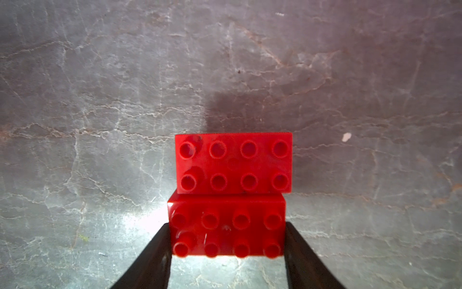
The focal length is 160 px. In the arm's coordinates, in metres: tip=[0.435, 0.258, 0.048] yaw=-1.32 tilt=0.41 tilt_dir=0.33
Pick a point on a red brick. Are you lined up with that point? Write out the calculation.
Red brick: at (226, 214)
Spot straight below the gripper: (229, 233)
Offset right in the picture ≈ -0.001 m
Offset up in the picture ≈ 0.016 m
Picture right, in the arm's axes = (cos(yaw), sin(yaw)) = (cos(-1.32), sin(-1.32)) = (0.248, -0.969)
Picture up, in the arm's axes = (-sin(yaw), cos(yaw)) = (0.969, 0.248)
Move = offset right × picture right + offset up × picture up = -0.001 × (0.248, -0.969) + 0.016 × (0.969, 0.248) = (0.015, 0.005) m
New position = tip + move = (0.435, 0.258) + (0.015, 0.005) = (0.450, 0.263) m
Length of the move = √(0.015² + 0.005²) = 0.016 m
Lined up (within 0.02 m)? 0.016 < 0.02, so yes
